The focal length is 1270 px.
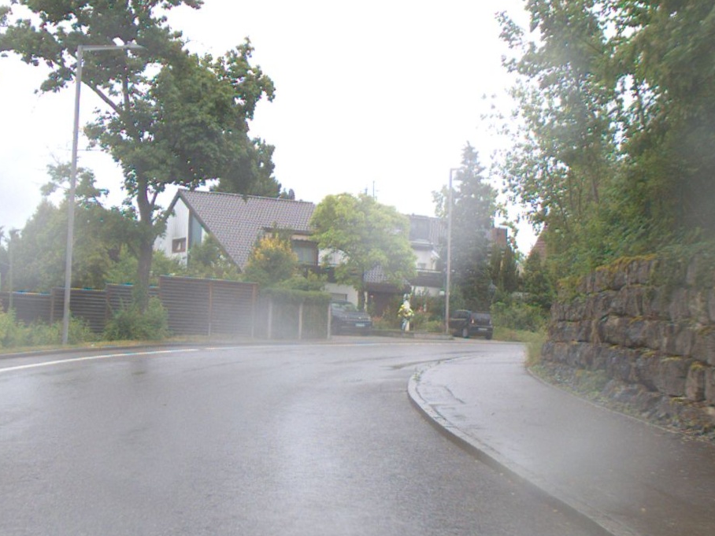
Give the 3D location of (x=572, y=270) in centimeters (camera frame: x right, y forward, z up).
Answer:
(454, 2702, -5)

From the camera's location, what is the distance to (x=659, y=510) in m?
8.65

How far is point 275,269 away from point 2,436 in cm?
4456

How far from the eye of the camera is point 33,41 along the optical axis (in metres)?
40.3

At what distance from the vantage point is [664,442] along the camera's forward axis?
41.4ft

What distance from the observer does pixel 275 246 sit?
5869 cm

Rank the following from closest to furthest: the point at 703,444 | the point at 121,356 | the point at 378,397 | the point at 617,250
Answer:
the point at 703,444 → the point at 378,397 → the point at 617,250 → the point at 121,356

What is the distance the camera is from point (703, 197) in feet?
62.3

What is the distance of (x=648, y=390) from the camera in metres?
16.5

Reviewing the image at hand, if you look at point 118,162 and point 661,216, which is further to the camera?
point 118,162

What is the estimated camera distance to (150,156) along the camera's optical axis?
129 feet

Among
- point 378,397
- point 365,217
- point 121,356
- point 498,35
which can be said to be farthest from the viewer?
point 365,217

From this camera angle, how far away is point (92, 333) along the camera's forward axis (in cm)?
3790

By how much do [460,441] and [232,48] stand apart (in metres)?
30.0

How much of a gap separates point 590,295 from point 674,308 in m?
7.22

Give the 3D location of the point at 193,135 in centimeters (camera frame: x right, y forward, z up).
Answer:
(-509, 3927, 390)

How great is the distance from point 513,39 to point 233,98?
14752 mm

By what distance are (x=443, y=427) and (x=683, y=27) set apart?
5.05 m

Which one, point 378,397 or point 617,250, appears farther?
point 617,250

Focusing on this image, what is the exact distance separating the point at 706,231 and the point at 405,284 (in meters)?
49.9

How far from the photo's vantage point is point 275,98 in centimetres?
4280

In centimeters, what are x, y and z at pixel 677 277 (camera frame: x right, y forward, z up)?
(412, 1655, -12)

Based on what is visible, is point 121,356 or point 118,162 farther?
point 118,162
